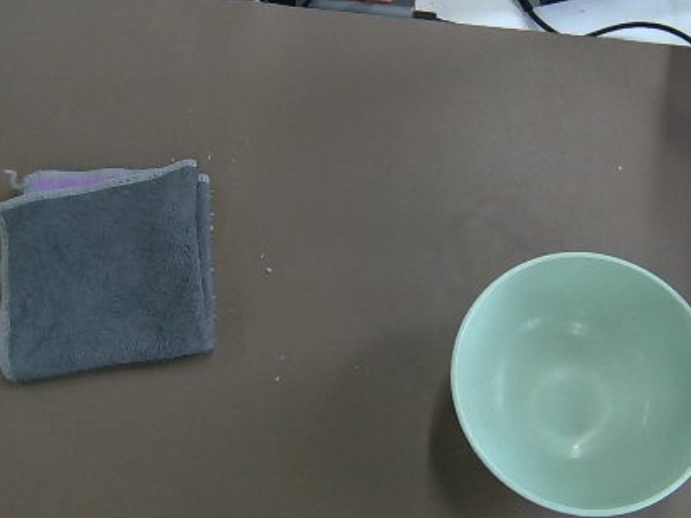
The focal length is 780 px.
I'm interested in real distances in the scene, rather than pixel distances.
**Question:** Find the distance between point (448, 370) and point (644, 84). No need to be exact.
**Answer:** Roughly 0.23 m

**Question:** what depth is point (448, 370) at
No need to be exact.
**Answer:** Roughly 0.44 m

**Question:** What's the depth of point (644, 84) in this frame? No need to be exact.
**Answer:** Roughly 0.50 m

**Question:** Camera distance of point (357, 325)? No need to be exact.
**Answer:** Roughly 0.46 m

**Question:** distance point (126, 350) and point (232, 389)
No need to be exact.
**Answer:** Roughly 0.06 m

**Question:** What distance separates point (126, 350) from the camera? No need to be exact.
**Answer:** Roughly 0.46 m

